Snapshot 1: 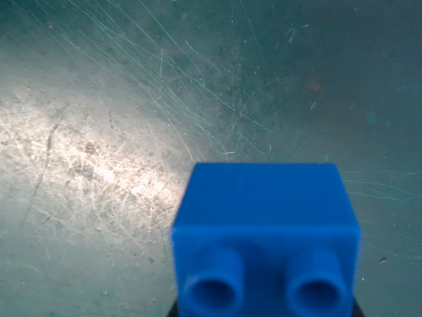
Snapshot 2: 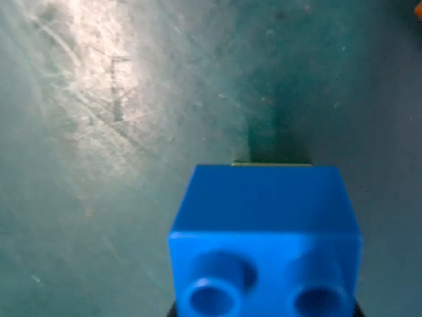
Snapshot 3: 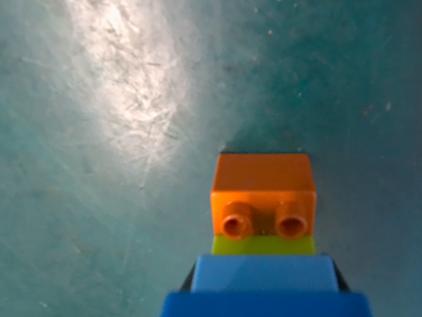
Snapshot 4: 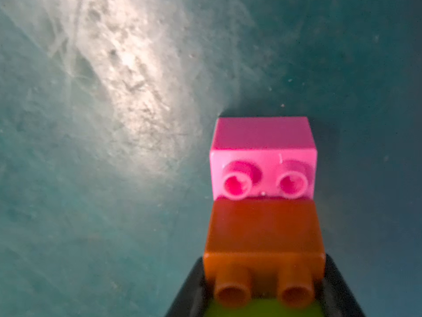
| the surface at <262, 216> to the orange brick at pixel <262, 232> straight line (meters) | 0.005 |
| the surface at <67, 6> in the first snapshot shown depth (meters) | 0.156 |
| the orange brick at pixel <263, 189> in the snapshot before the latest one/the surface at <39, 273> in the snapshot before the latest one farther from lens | surface at <39, 273> in the snapshot before the latest one |
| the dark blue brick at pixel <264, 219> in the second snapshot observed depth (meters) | 0.067 |
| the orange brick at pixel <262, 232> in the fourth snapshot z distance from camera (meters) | 0.082 |
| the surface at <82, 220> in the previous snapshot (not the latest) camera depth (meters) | 0.129 |
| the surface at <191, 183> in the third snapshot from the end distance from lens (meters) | 0.077 |
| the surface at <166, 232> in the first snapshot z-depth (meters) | 0.205 |
